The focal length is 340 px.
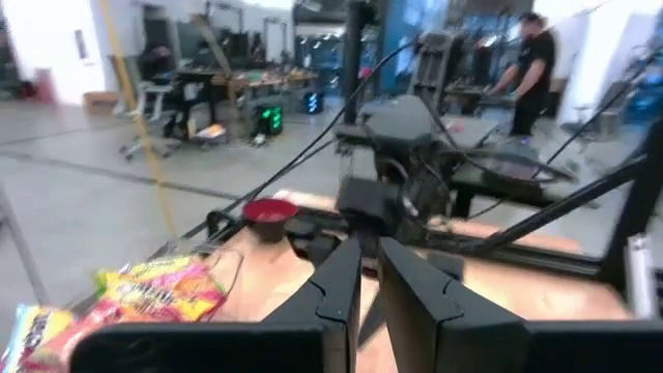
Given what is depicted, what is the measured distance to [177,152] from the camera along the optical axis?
13.340 feet

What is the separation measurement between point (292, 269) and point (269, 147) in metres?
3.99

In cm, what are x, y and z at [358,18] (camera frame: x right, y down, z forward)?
(7.8, -53.9, 104.9)

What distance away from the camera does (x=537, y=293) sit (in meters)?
0.57

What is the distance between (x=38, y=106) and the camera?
5.54 m

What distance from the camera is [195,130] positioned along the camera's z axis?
4.22 metres

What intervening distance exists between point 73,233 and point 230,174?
1476mm

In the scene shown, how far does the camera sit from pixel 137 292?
34.7 cm

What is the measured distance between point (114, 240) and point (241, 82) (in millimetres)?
2725

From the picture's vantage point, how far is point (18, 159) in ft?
11.75

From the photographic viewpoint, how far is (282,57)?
5.40m

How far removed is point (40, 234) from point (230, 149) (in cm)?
232.6

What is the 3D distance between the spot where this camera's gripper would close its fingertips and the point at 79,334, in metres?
0.32

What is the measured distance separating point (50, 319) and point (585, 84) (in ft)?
19.61

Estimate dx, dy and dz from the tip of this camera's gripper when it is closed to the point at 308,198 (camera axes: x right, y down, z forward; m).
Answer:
(-0.079, 0.005, 0.779)

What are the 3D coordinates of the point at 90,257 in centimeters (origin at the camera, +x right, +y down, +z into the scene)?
(-150.2, 41.9, 204.3)

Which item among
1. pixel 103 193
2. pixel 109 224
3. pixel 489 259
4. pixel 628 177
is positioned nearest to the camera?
pixel 628 177

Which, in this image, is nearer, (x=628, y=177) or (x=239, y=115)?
(x=628, y=177)

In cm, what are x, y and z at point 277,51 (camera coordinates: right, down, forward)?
(-91.8, -221.7, 535.9)

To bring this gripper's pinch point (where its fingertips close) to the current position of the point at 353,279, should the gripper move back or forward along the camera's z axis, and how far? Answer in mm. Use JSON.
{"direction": "back", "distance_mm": 34}

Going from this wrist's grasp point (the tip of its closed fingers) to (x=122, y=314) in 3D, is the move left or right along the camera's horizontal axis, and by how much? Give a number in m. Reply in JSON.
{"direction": "left", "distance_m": 0.211}

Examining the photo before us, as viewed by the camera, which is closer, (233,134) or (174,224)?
(174,224)

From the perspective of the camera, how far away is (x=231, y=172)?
355.1 cm

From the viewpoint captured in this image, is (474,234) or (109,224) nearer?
(474,234)

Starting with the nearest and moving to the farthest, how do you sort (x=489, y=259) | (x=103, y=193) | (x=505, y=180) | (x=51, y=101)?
1. (x=489, y=259)
2. (x=505, y=180)
3. (x=103, y=193)
4. (x=51, y=101)

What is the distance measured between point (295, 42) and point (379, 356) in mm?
5576

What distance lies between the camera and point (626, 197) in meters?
0.56
